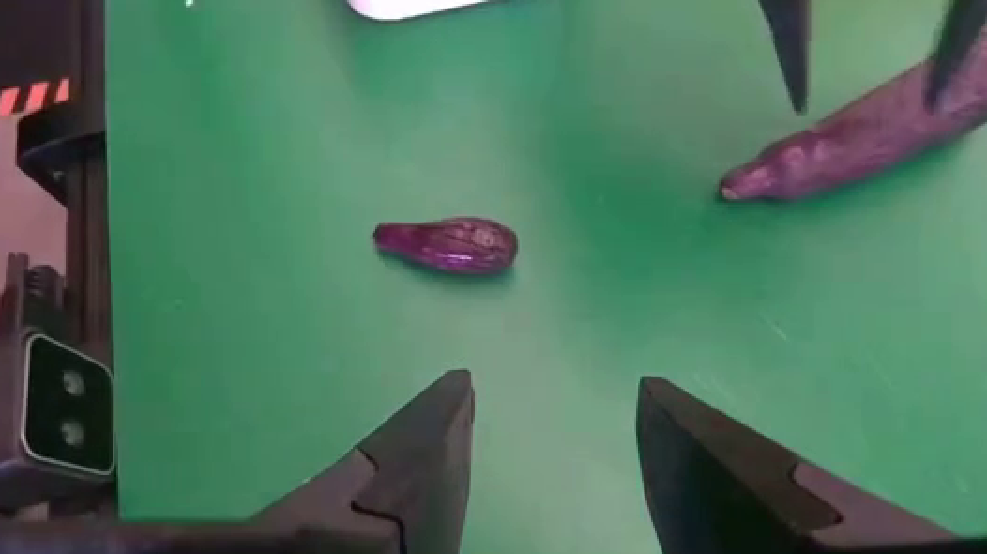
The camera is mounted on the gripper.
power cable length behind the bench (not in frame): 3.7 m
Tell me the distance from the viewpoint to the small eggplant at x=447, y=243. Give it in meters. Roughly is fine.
approx. 0.25 m
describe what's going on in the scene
A green work surface fills most of the view, with a small purple eggplant-shaped item near the middle and a longer purple one at the right edge. Two dark gripper jaws come in from the bottom, and two dark pointed tips show at the upper right. Some dark hardware sits along the left side, and part of a white object is cut off at the top.
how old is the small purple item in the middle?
Can't tell its age from a photo.
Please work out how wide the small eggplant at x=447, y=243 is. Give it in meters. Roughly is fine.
approx. 0.02 m
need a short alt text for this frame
Wrist-camera view of dark gripper jaws over a green surface with purple eggplant-like items on it.
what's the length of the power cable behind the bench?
3.7 m
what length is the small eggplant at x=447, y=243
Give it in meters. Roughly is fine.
approx. 0.06 m
